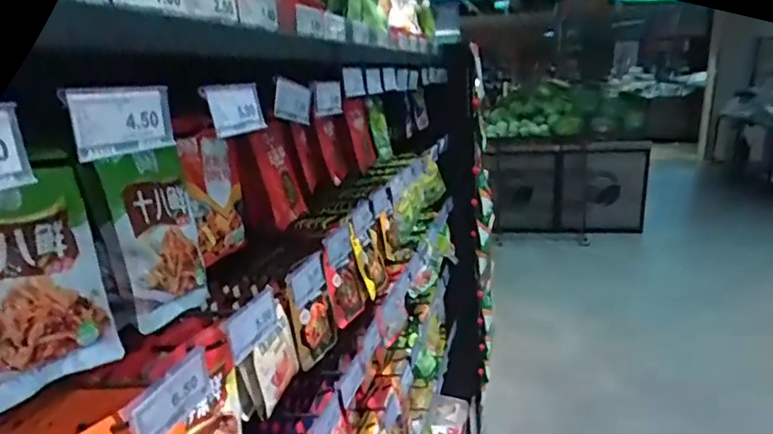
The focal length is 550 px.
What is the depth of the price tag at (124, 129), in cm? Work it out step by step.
Endpoints: (70, 122), (171, 122)
Real size ~ 7.3 cm
Size in the image = 171 - 70 = 101 px
Distance = focal length * real size / size in the image = 550 * 7.3 / 101 = 39.8 cm
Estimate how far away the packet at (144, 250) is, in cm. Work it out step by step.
Endpoints: (133, 153), (166, 325)
Real size ~ 19.0 cm
Size in the image = sqrt((166 - 133)**2 + (325 - 153)**2) = 175 px
Distance = focal length * real size / size in the image = 550 * 19.0 / 175 = 59.7 cm
